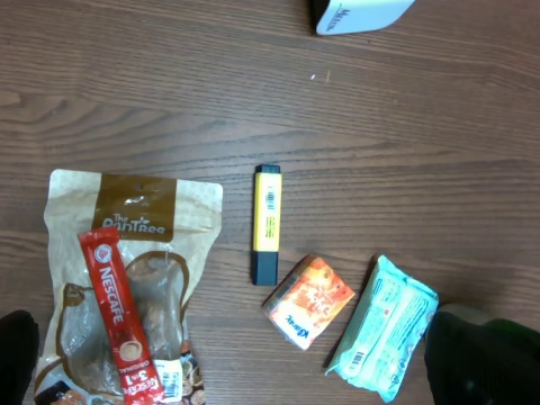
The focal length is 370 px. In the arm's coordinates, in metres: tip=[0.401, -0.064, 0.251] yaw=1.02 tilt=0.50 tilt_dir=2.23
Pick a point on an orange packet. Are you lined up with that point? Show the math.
Orange packet: at (307, 302)
Going straight down, the gripper lands at: (174, 242)
Error right in the image ≈ 0.124 m
Error up in the image ≈ -0.057 m
Image right, in the arm's axes = (cos(yaw), sin(yaw)) = (cos(1.02), sin(1.02)) = (0.523, 0.852)
Image up, in the arm's axes = (-sin(yaw), cos(yaw)) = (-0.852, 0.523)
Move = error right · image right + error up · image up = 0.124 · (0.523, 0.852) + (-0.057) · (-0.852, 0.523) = (0.113, 0.076) m
Target = tip + move = (0.401, -0.064) + (0.113, 0.076) = (0.514, 0.012) m
Distance to move = √(0.113² + 0.076²) = 0.136 m
Lined up (within 0.02 m)? 0.136 ≥ 0.02, so no
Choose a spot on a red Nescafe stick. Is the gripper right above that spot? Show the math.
Red Nescafe stick: at (142, 387)
Going straight down, the gripper lands at: (174, 242)
Error right in the image ≈ -0.027 m
Error up in the image ≈ -0.121 m
Image right, in the arm's axes = (cos(yaw), sin(yaw)) = (cos(1.02), sin(1.02)) = (0.523, 0.852)
Image up, in the arm's axes = (-sin(yaw), cos(yaw)) = (-0.852, 0.523)
Move = error right · image right + error up · image up = -0.027 · (0.523, 0.852) + (-0.121) · (-0.852, 0.523) = (0.089, -0.086) m
Target = tip + move = (0.401, -0.064) + (0.089, -0.086) = (0.490, -0.150) m
Distance to move = √(0.089² + (-0.086)²) = 0.124 m
Lined up (within 0.02 m)? 0.124 ≥ 0.02, so no
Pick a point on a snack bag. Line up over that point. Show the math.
Snack bag: at (397, 305)
Going straight down, the gripper lands at: (174, 242)
Error right in the image ≈ 0.219 m
Error up in the image ≈ -0.064 m
Image right, in the arm's axes = (cos(yaw), sin(yaw)) = (cos(1.02), sin(1.02)) = (0.523, 0.852)
Image up, in the arm's axes = (-sin(yaw), cos(yaw)) = (-0.852, 0.523)
Move = error right · image right + error up · image up = 0.219 · (0.523, 0.852) + (-0.064) · (-0.852, 0.523) = (0.169, 0.153) m
Target = tip + move = (0.401, -0.064) + (0.169, 0.153) = (0.570, 0.089) m
Distance to move = √(0.169² + 0.153²) = 0.228 m
Lined up before the move (within 0.02 m)? 0.228 ≥ 0.02, so no
